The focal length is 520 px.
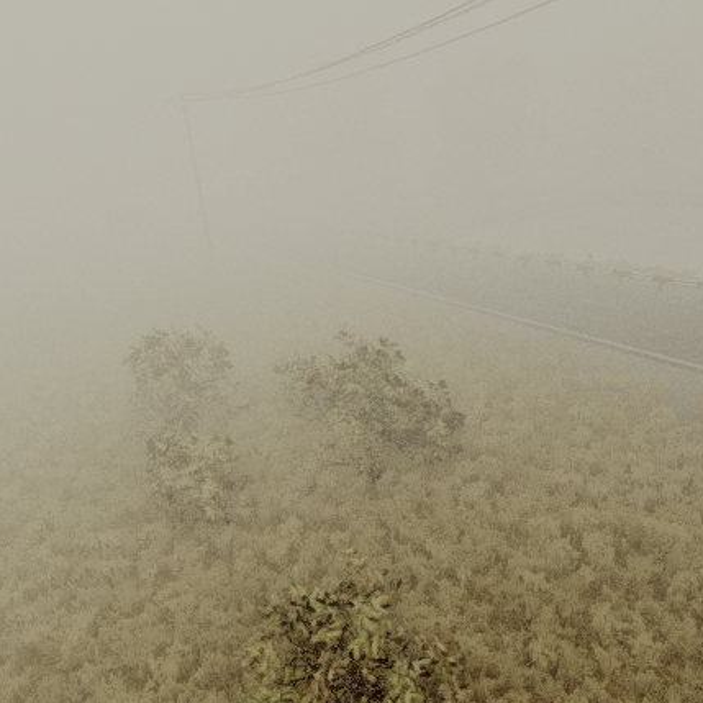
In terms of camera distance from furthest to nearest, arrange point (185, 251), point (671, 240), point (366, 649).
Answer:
1. point (185, 251)
2. point (671, 240)
3. point (366, 649)

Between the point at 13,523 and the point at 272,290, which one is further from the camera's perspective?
the point at 272,290

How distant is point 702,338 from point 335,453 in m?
14.1

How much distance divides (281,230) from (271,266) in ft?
57.3

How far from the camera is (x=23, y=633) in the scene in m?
9.64

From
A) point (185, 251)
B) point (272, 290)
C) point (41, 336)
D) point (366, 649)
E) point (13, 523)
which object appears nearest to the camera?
point (366, 649)

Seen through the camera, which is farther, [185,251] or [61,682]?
[185,251]

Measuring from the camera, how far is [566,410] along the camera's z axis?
14.5 meters

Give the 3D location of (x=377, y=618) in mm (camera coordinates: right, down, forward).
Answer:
(304, 2927, 6041)

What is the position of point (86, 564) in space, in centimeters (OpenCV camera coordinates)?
(-516, 410, 1074)

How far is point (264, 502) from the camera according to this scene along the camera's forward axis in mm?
12177

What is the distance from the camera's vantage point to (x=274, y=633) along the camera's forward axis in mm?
6645

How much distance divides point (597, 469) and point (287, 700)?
9.64 m

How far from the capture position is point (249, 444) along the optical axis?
14.9m

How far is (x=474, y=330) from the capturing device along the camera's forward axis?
71.8 feet

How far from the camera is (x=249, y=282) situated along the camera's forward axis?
109ft

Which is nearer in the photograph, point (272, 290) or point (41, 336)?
point (41, 336)

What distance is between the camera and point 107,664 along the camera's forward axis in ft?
29.3
